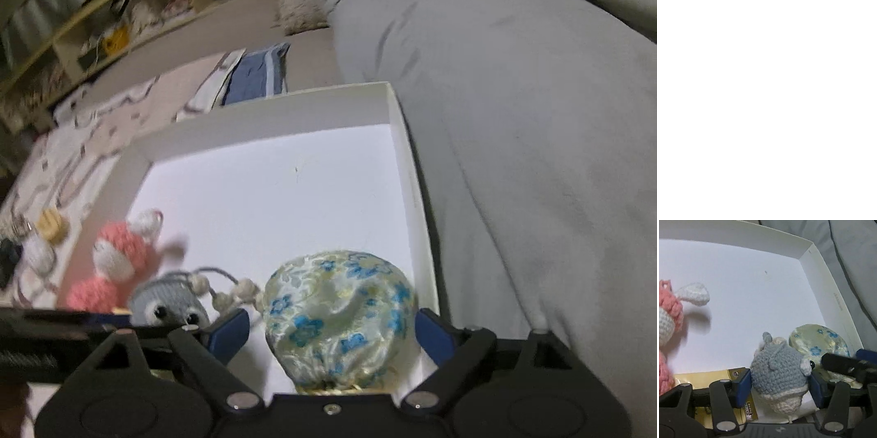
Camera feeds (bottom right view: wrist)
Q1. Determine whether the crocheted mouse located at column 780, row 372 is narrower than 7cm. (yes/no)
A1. Yes.

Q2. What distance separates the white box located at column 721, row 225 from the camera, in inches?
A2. Around 9.1in.

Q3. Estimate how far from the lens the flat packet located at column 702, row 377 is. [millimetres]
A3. The flat packet located at column 702, row 377 sits about 144mm away.

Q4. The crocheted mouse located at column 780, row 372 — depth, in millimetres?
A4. About 127mm.

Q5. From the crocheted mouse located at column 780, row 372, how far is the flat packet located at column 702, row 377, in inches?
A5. About 2.8in apart.

